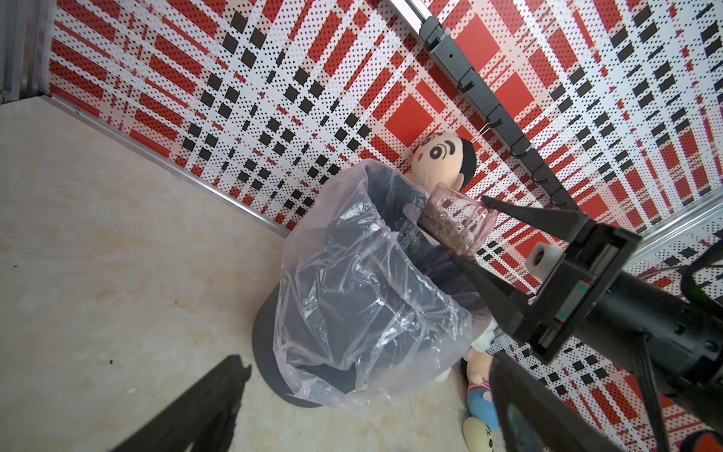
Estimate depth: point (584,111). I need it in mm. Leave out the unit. 484
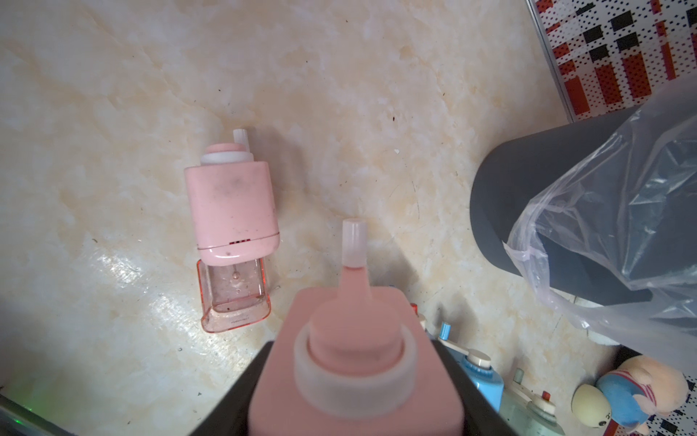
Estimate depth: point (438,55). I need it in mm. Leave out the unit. 317
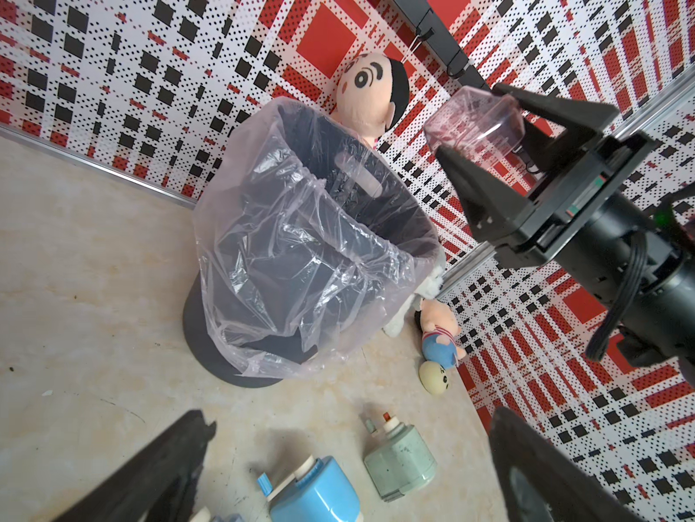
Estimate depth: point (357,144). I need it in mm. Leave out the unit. 409
